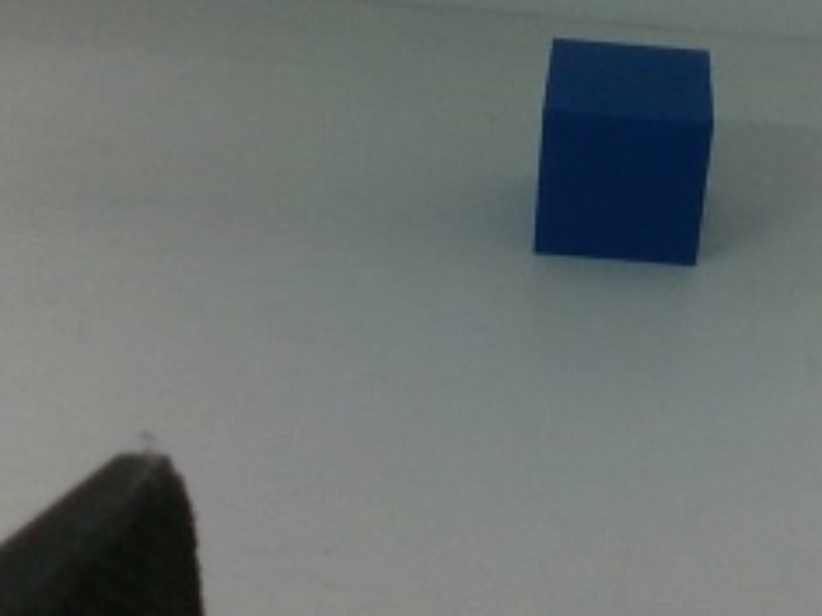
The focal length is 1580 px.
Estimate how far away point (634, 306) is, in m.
0.470
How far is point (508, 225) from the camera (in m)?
0.505
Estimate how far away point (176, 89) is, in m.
0.567
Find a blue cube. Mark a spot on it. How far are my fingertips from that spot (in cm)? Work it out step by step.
Where the fingertips would meet: pixel (672, 588), depth ≈ 11.9 cm
Blue cube: pixel (624, 152), depth ≈ 46.7 cm
Ahead = object depth − fingertip depth = 46.7 − 11.9 = 34.8 cm
Right of the fingertips ≈ 0.7 cm
Down from the fingertips ≈ -3.5 cm
Straight-line distance = √(ahead² + right² + down²) = √(34.8² + 0.7² + (-3.5)²) = 35.0 cm
